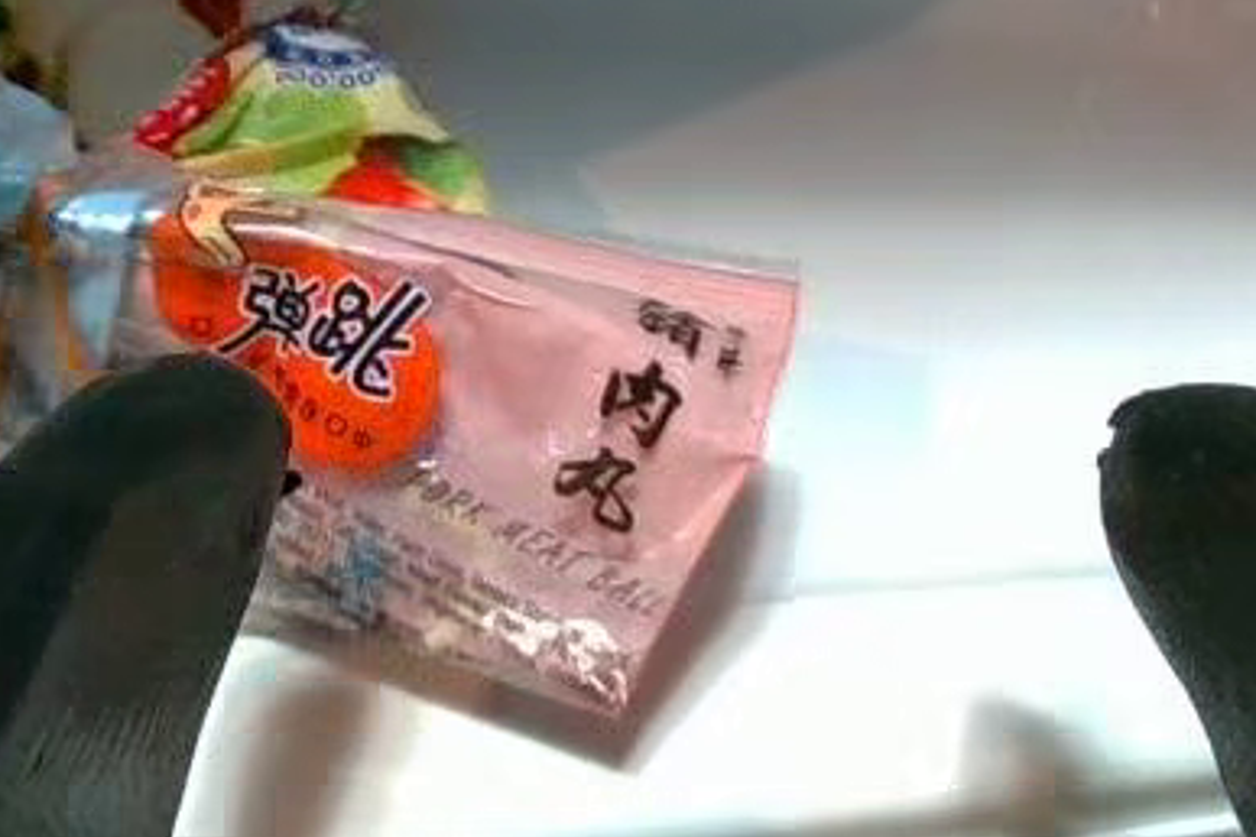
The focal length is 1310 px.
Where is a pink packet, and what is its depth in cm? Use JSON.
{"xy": [527, 413], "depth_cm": 13.1}
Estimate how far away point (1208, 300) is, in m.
0.226
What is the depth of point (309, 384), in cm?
13.1
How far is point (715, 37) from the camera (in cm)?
26.9
